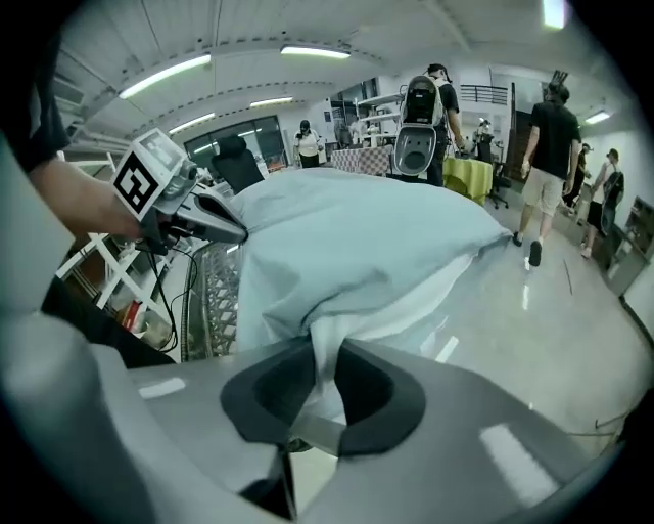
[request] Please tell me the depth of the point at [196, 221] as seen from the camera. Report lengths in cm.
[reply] Depth: 16.2 centimetres.
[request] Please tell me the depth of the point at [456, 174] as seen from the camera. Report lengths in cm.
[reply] Depth: 116.4 centimetres.
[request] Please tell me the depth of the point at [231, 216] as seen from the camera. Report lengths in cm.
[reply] Depth: 22.0 centimetres.
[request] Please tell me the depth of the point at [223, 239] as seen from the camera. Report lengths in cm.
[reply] Depth: 20.0 centimetres.
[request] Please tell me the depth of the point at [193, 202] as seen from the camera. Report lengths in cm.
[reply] Depth: 16.7 centimetres.
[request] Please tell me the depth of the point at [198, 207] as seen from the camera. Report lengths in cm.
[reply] Depth: 17.1 centimetres.
